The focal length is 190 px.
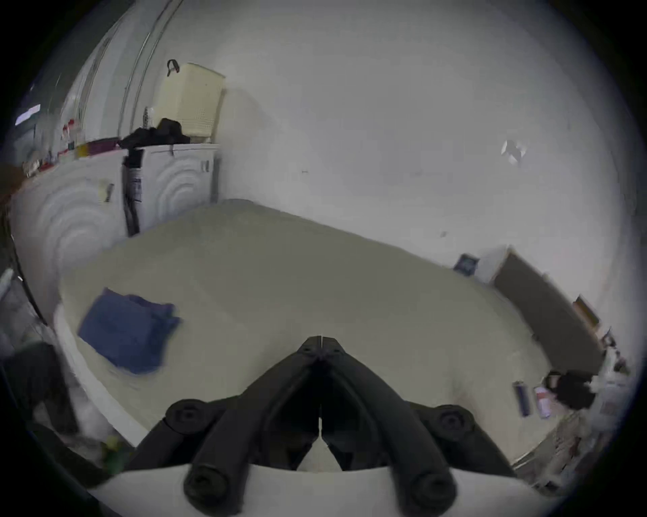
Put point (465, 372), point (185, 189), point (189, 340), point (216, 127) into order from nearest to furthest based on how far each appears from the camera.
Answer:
point (189, 340) → point (465, 372) → point (185, 189) → point (216, 127)

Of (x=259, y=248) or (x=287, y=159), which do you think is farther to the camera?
(x=287, y=159)

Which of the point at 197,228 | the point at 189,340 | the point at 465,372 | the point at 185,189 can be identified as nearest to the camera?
the point at 189,340

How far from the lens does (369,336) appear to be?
0.481 meters

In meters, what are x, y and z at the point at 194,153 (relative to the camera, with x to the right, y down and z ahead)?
(-0.730, -0.596, 0.809)

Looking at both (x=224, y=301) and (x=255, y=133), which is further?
(x=255, y=133)

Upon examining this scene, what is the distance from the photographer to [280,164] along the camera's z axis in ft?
3.590

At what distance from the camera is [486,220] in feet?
3.290

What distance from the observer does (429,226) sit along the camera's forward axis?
1107 mm

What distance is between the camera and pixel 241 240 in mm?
713

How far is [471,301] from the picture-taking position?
2.865 feet

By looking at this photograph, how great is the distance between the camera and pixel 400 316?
589 millimetres

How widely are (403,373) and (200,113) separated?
154.9cm

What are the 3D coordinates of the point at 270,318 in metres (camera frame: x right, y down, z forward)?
(-0.129, 0.145, 0.437)

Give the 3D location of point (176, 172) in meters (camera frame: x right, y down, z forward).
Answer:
(-0.771, -0.456, 0.733)

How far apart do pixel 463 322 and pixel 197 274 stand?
39.62 inches

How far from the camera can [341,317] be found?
51.7cm

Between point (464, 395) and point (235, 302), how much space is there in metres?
0.677

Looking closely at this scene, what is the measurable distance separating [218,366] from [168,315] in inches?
6.52

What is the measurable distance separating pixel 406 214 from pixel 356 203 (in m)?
0.323

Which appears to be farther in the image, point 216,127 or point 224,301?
point 216,127

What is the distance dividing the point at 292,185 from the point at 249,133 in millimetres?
478

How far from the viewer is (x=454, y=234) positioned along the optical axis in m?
1.095
